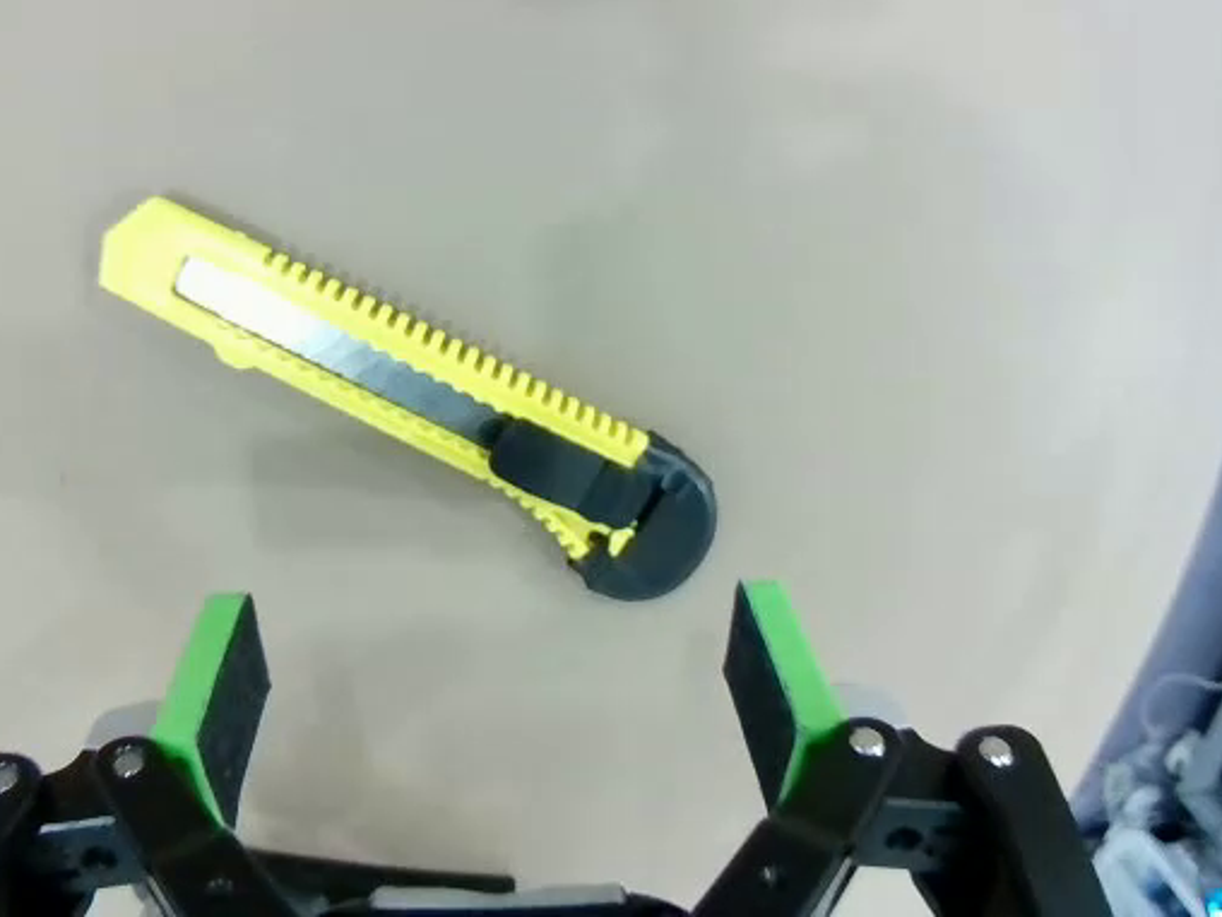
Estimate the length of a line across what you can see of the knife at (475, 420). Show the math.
Real size ≈ 14.4 cm
Edge pixels: (134, 209), (701, 560)
Size in the image = √((701 - 134)² + (560 - 209)²) = 667 px
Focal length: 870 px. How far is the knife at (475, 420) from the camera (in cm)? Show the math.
Depth = focal length · real size / size in the image = 870 · 14.4 / 667 = 18.8 cm
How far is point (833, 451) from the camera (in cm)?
19.3
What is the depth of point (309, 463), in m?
0.19
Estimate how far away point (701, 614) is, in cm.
20.5
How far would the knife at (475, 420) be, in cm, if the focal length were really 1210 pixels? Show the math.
Depth = focal length · real size / size in the image = 1210 · 14.4 / 667 = 26.1 cm
